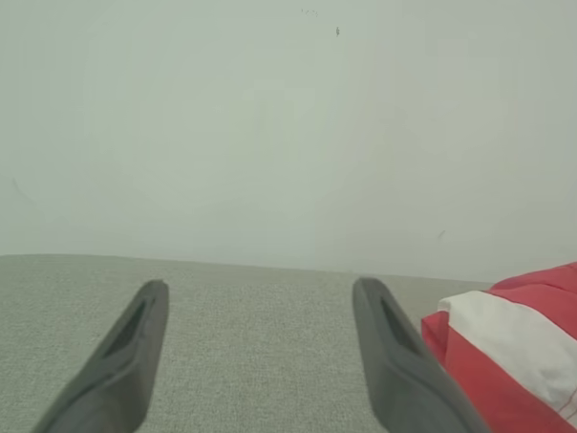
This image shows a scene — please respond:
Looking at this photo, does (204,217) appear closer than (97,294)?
No

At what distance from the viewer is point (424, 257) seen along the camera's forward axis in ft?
2.226

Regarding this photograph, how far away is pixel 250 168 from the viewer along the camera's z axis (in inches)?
24.63

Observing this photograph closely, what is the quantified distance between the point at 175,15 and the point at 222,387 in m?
0.456

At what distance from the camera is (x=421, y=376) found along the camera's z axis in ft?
0.264

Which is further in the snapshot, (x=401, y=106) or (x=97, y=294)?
(x=401, y=106)

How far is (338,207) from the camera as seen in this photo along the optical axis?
0.649m

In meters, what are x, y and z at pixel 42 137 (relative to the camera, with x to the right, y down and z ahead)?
(-0.319, -0.104, 0.594)

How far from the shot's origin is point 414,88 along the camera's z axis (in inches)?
24.24

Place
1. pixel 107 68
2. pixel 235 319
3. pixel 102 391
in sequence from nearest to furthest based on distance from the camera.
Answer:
1. pixel 102 391
2. pixel 235 319
3. pixel 107 68

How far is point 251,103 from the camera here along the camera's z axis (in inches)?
23.81

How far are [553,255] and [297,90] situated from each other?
17.14 inches

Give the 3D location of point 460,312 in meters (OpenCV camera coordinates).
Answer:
(0.109, 0.060, 0.295)

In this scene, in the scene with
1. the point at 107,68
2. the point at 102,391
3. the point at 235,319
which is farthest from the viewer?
the point at 107,68

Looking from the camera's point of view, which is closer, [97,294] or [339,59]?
[97,294]

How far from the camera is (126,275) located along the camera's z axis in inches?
17.48

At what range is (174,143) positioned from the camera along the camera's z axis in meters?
0.609

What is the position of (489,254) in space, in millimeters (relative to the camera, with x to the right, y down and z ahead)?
(288, 56, 684)

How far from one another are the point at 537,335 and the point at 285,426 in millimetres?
153

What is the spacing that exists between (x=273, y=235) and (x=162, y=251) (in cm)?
15.9

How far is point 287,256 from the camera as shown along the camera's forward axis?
662mm

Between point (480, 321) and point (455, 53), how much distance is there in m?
0.426

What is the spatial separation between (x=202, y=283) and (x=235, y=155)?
23.2 cm
